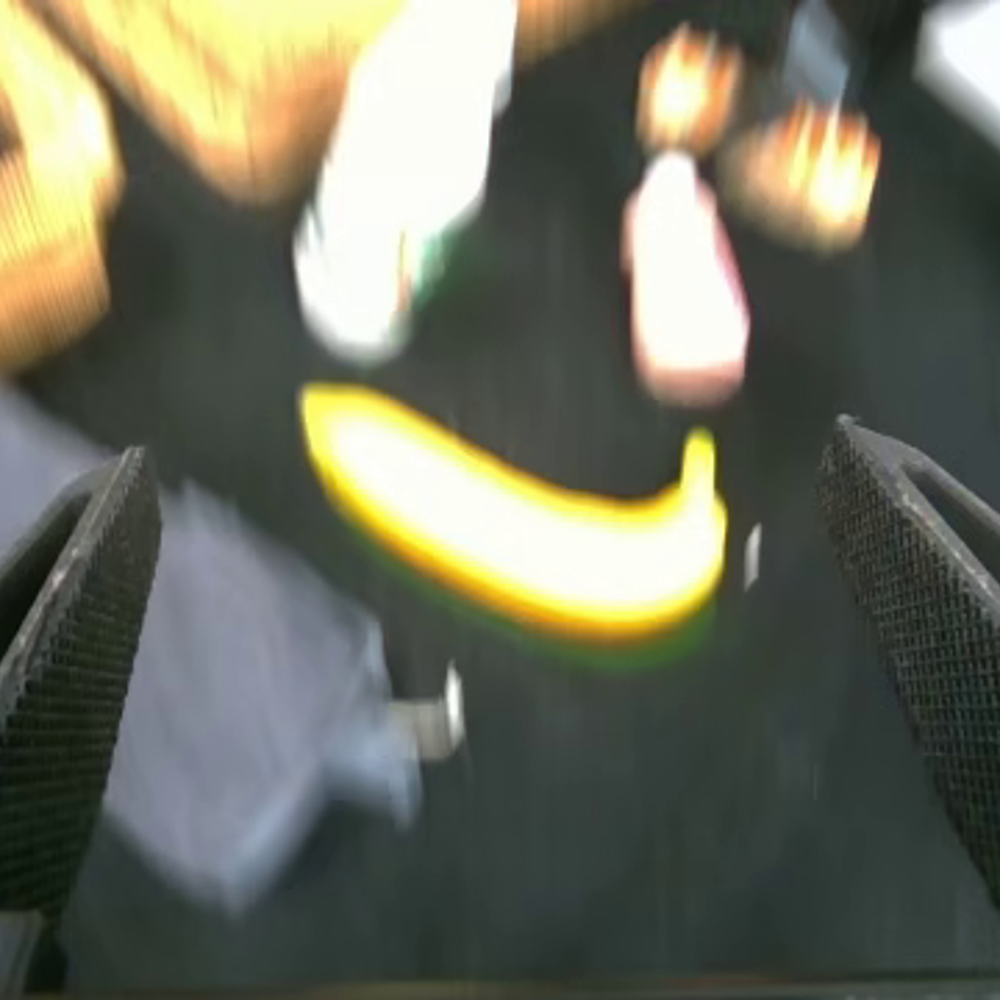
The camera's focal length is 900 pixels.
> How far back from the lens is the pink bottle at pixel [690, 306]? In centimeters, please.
41.4 cm or so.
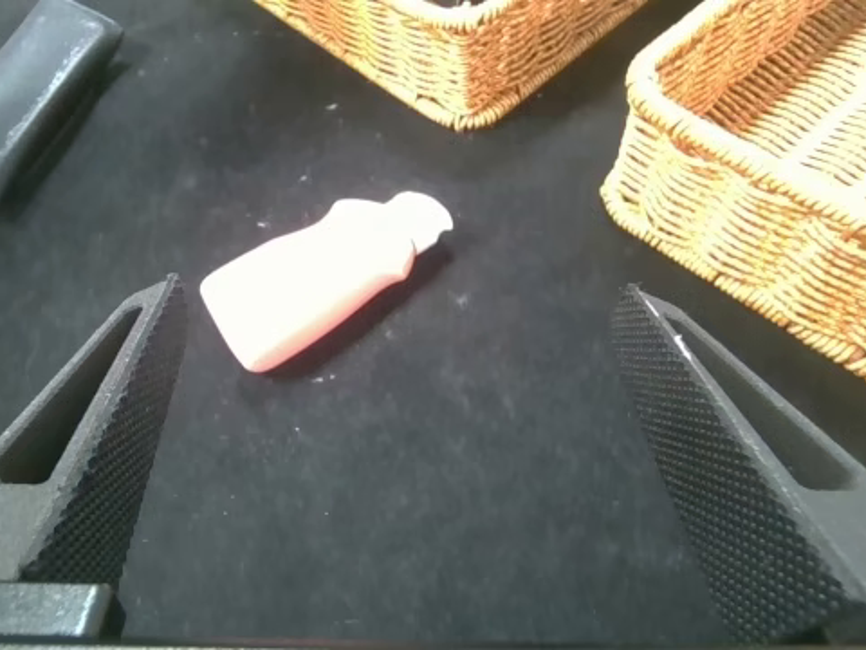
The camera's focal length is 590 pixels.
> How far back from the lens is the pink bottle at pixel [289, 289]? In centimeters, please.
25.6 cm or so.
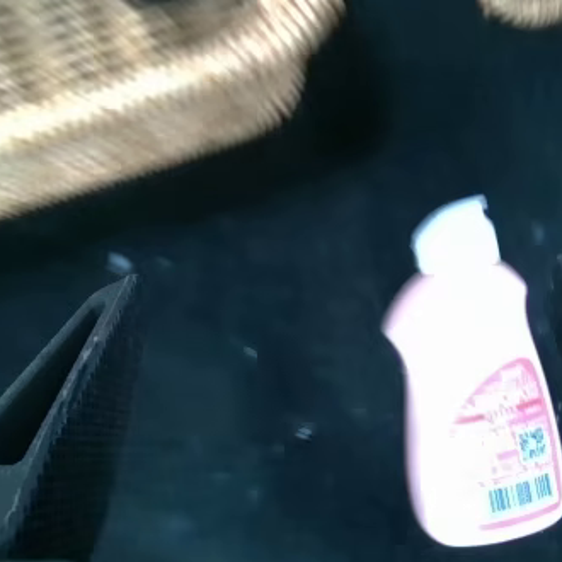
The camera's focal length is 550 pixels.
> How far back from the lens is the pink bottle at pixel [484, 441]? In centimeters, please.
18.6 cm or so.
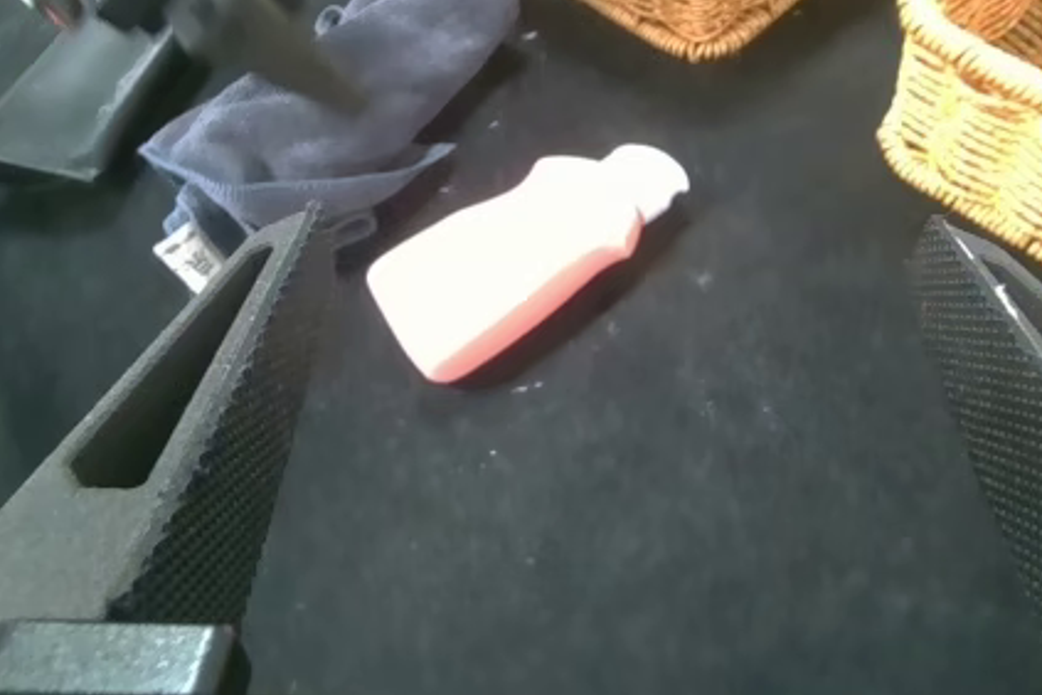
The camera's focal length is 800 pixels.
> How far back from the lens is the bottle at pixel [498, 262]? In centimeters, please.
27.5 cm or so.
